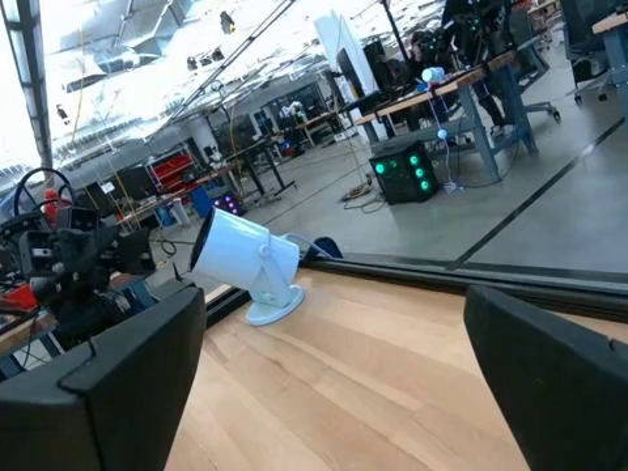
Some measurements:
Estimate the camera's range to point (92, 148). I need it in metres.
around 5.12 metres
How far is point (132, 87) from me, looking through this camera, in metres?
around 5.14 metres
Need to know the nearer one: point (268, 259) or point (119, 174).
point (268, 259)
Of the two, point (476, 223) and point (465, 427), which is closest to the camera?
point (465, 427)
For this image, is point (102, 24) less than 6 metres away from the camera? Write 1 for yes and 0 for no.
1
